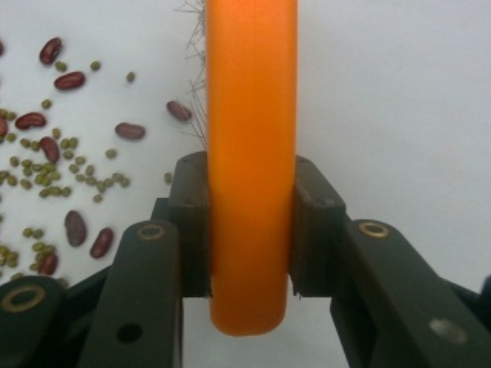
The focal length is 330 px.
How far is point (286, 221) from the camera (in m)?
0.08
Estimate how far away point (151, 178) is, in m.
0.17
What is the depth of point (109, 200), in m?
0.17
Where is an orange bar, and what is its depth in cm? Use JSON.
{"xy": [250, 25], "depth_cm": 6.9}
